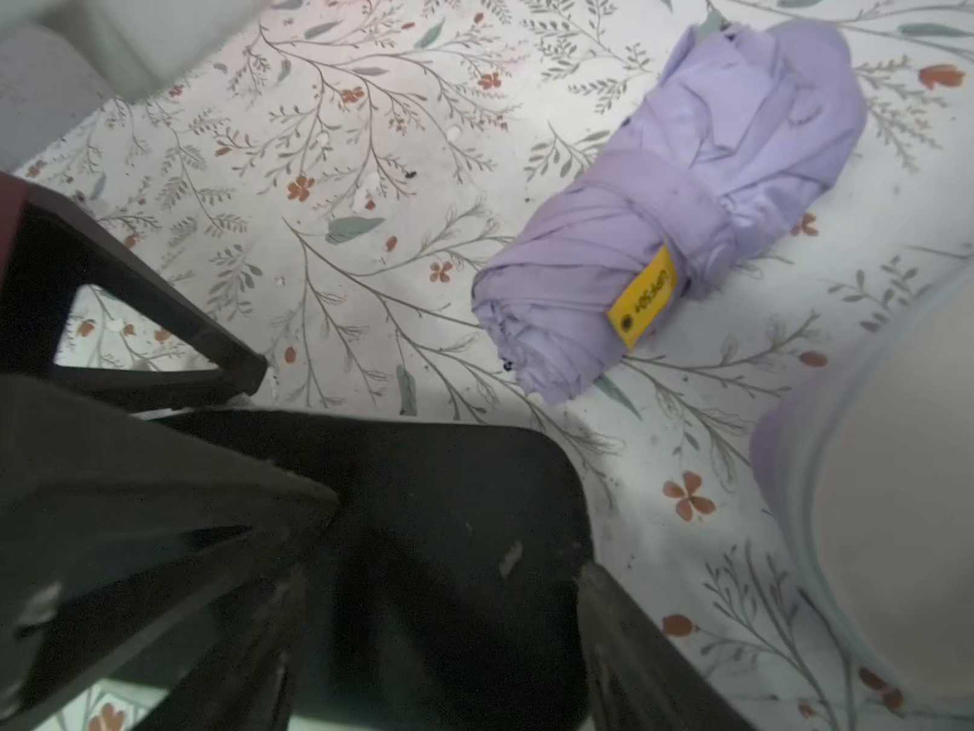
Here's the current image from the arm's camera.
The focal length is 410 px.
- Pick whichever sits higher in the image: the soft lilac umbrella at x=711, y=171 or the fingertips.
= the soft lilac umbrella at x=711, y=171
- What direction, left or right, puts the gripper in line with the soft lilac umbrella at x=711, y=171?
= right
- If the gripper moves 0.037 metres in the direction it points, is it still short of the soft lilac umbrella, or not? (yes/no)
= yes
